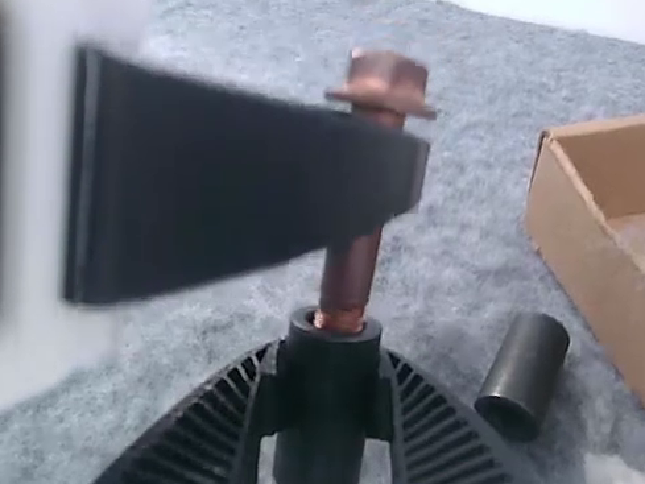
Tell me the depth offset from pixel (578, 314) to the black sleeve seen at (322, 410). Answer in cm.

-8.4 centimeters

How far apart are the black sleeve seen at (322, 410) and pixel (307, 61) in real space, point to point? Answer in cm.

31.6 centimeters

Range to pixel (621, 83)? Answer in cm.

33.8 centimeters

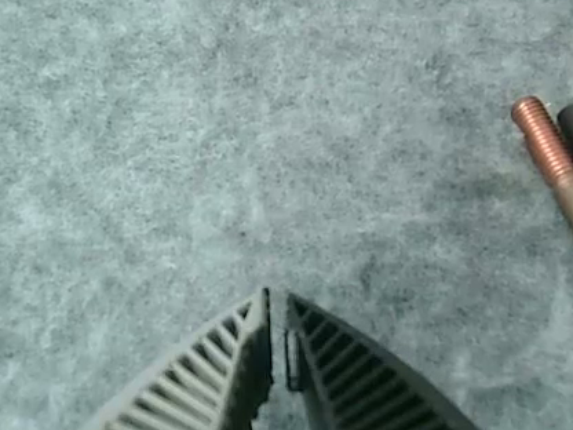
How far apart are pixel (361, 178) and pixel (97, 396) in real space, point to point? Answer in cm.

9.0 centimeters

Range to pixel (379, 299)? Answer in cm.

16.4 centimeters

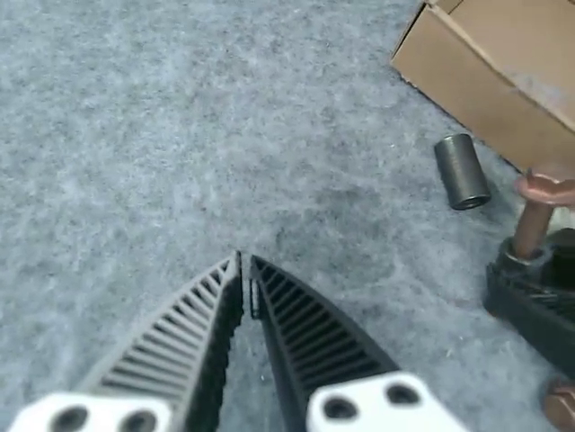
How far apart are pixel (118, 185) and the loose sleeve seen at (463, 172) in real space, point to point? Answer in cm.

16.2 centimeters

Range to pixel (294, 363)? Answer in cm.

8.7 centimeters

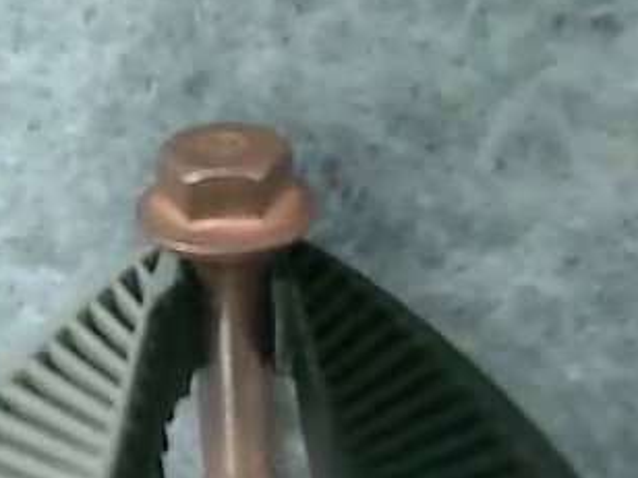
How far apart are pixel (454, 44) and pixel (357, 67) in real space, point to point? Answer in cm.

1.2 centimeters

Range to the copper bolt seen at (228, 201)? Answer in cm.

10.9 centimeters

